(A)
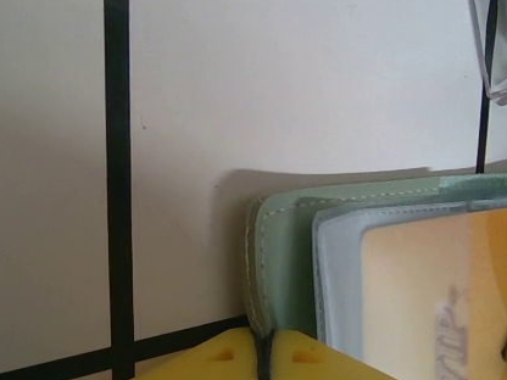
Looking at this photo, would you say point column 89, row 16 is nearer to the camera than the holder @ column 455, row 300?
yep
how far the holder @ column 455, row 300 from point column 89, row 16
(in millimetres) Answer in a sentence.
The Euclidean distance from the holder @ column 455, row 300 to point column 89, row 16 measures 100 millimeters.
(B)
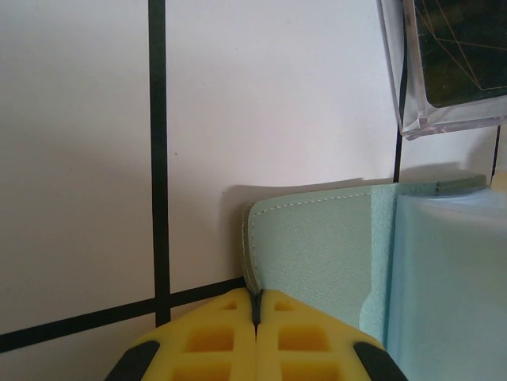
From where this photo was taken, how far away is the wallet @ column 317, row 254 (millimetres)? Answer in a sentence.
In camera coordinates, the wallet @ column 317, row 254 has a depth of 103 millimeters.
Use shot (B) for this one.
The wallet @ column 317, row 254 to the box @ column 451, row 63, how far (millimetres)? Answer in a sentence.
The distance from the wallet @ column 317, row 254 to the box @ column 451, row 63 is 84 millimeters.
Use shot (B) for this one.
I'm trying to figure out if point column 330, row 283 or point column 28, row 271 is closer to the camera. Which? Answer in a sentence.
Comparing how far point column 330, row 283 and point column 28, row 271 are from the camera, the nearer is point column 28, row 271.
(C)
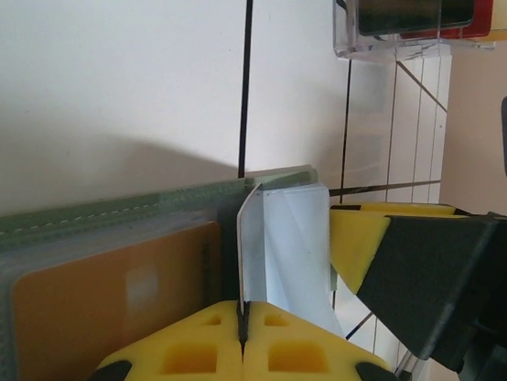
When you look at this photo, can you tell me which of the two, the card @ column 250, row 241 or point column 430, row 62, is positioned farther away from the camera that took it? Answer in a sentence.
Between the card @ column 250, row 241 and point column 430, row 62, the more distant from the lens is point column 430, row 62.
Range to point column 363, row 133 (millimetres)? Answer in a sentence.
From where the picture was taken, point column 363, row 133 is about 236 millimeters away.
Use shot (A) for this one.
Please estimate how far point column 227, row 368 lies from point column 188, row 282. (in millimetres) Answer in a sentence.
The actual distance between point column 227, row 368 and point column 188, row 282 is close to 18 millimeters.
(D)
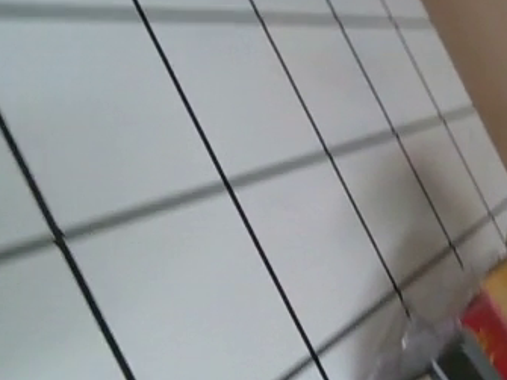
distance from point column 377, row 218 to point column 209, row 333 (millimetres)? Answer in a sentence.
The direct distance between point column 377, row 218 and point column 209, row 333 works out to 174 millimeters.
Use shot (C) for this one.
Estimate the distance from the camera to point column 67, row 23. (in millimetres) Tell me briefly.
Point column 67, row 23 is at a depth of 75 millimeters.
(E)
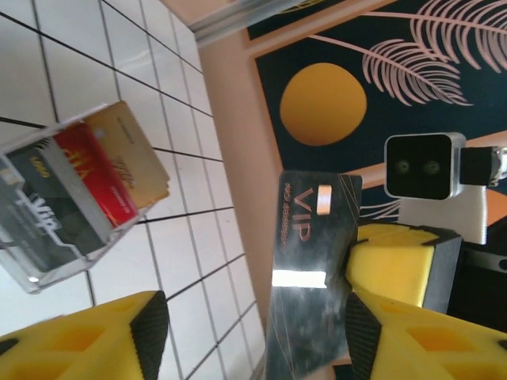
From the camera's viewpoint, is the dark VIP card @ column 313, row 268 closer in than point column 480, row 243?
yep
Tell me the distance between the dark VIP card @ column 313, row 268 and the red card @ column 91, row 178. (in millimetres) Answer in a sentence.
The distance of the dark VIP card @ column 313, row 268 from the red card @ column 91, row 178 is about 199 millimeters.
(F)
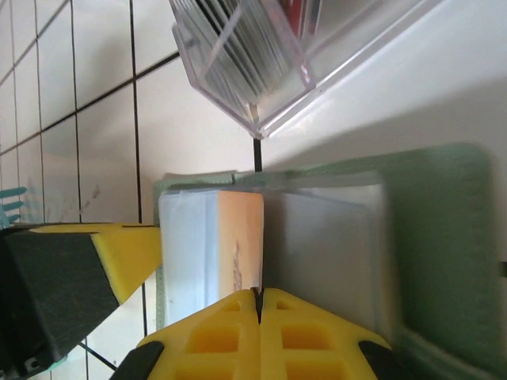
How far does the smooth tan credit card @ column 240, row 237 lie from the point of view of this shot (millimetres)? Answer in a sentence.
The camera's distance to the smooth tan credit card @ column 240, row 237 comes out to 114 millimeters.
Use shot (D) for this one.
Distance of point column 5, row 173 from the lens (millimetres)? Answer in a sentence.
The camera sees point column 5, row 173 at a depth of 240 millimeters.
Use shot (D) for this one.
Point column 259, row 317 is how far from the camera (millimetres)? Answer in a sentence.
Point column 259, row 317 lies at roughly 293 millimeters from the camera.
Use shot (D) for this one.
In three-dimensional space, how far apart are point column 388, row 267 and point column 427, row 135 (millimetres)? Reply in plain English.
Straight-line distance, point column 388, row 267 to point column 427, row 135: 170 millimeters.
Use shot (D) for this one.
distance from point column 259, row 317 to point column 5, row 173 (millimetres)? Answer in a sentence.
Point column 259, row 317 and point column 5, row 173 sit about 129 millimeters from each other.
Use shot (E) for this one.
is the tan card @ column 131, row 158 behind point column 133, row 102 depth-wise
nope
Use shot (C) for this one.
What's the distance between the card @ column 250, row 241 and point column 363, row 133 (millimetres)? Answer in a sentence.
From the card @ column 250, row 241 to point column 363, row 133 it is 137 millimeters.
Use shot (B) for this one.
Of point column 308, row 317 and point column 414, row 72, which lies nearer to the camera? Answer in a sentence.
Checking point column 308, row 317 against point column 414, row 72, the one with less depth is point column 308, row 317.
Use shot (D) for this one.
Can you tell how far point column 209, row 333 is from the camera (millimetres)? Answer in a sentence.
From the lens, point column 209, row 333 is about 269 millimeters away.
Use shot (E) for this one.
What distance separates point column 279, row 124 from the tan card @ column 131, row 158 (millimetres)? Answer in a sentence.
The vector from point column 279, row 124 to the tan card @ column 131, row 158 has a length of 471 millimeters.
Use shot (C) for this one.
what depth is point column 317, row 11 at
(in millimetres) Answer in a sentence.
Point column 317, row 11 lies at roughly 169 millimeters from the camera.
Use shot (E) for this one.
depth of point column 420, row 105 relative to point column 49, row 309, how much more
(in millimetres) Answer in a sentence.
Compared with point column 49, row 309, point column 420, row 105 is farther from the lens by 370 millimeters.
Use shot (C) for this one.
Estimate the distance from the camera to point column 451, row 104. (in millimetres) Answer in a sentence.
Relative to the camera, point column 451, row 104 sits at a depth of 570 millimeters.
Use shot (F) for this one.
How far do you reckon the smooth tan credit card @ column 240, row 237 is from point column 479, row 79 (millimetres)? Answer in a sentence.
The segment joining the smooth tan credit card @ column 240, row 237 and point column 479, row 79 has a length of 85 millimeters.
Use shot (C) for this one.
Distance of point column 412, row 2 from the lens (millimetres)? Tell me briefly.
Point column 412, row 2 sits 178 millimeters from the camera.
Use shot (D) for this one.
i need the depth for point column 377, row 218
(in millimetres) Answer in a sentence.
The distance between the lens and point column 377, row 218 is 401 millimeters.
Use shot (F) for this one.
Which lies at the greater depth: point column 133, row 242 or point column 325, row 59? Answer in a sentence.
Of point column 133, row 242 and point column 325, row 59, the one sitting further away is point column 133, row 242.
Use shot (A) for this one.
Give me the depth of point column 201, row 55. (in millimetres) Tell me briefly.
The depth of point column 201, row 55 is 82 millimeters.
